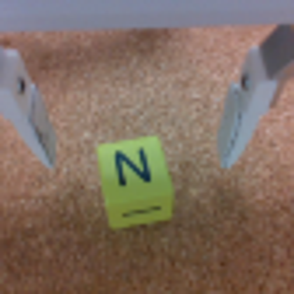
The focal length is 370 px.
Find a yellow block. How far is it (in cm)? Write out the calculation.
Position in the image: (138, 187)
Edges: (129, 140), (144, 223)
Size in the image = √((144 − 129)² + (223 − 140)²) = 84 px
True size ≈ 4.5 cm
Distance from the camera = focal length × true size ÷ size in the image = 370 × 4.5 ÷ 84 = 19.8 cm
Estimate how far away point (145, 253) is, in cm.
19.9
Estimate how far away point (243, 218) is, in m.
0.21
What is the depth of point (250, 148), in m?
0.23
